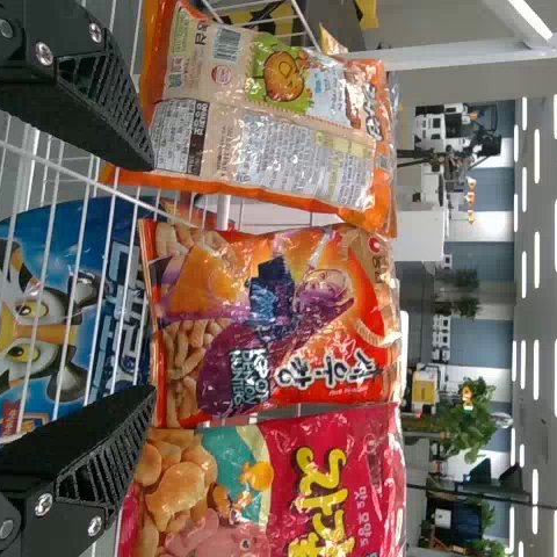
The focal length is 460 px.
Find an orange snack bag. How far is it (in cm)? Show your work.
Pixel: (254, 116)
Endpoints: (255, 197), (284, 45)
Span in pixels = sqrt((284 - 255)^2 + (197 - 45)^2) = 155 px
Actual span: about 11.9 cm
Depth = focal length * actual span / span in pixels = 460 * 11.9 / 155 = 35.3 cm
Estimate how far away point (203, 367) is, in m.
0.35
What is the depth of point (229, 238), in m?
0.36
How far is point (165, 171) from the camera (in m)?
0.33
